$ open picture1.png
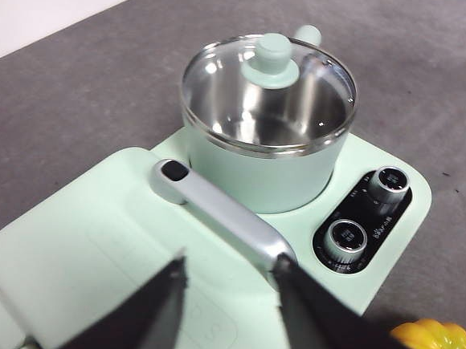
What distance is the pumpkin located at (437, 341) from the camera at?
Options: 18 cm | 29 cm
29 cm
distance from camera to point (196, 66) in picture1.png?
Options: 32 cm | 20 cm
32 cm
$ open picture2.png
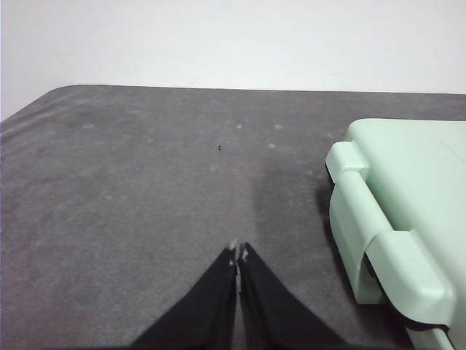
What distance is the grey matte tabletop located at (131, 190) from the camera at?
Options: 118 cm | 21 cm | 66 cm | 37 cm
37 cm
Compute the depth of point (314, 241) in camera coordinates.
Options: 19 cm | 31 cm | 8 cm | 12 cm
31 cm
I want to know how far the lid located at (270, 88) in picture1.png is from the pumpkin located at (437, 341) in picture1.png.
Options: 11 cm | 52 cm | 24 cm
24 cm
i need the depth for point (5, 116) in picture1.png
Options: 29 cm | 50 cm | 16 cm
50 cm
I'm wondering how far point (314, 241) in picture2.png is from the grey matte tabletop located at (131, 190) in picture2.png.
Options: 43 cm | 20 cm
20 cm
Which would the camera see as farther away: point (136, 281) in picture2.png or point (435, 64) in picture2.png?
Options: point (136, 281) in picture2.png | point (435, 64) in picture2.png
point (435, 64) in picture2.png
